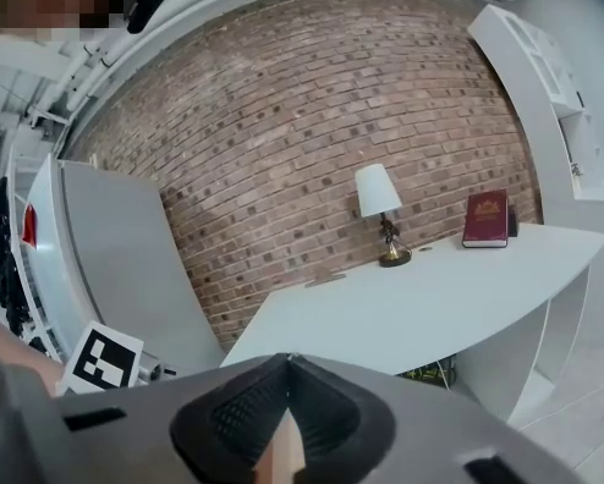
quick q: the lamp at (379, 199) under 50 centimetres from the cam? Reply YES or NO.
NO.
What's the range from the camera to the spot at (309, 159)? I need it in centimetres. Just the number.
80.0
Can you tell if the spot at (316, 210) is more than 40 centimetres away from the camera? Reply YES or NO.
YES.
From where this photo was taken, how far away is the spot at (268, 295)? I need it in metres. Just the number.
0.878
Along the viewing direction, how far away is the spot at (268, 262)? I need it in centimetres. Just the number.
86.1
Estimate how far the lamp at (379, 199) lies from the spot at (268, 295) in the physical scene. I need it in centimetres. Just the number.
65.1
